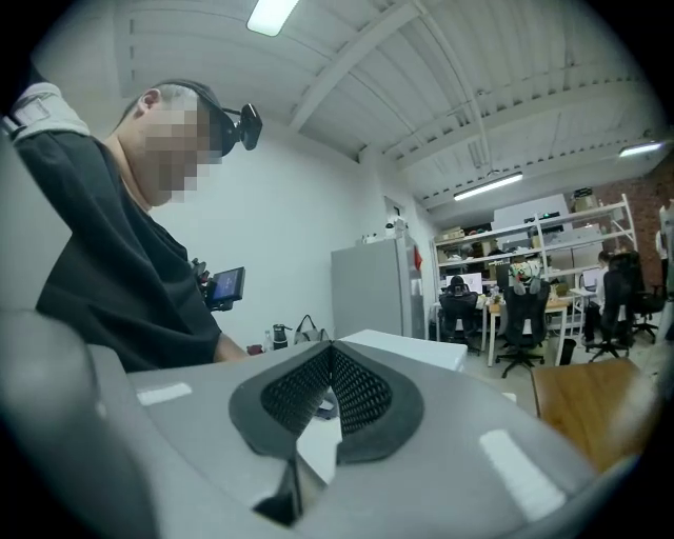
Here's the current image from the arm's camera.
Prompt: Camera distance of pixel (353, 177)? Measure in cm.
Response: It's 166.6 cm away.

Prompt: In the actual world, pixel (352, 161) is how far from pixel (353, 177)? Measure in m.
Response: Approximately 0.249 m.

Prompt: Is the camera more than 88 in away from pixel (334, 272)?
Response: no

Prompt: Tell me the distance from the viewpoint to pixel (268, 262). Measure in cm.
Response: 100.5 cm or so.

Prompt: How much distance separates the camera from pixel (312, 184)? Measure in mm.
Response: It's 1305 mm away.

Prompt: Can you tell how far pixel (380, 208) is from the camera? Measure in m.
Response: I'd say 1.547 m.

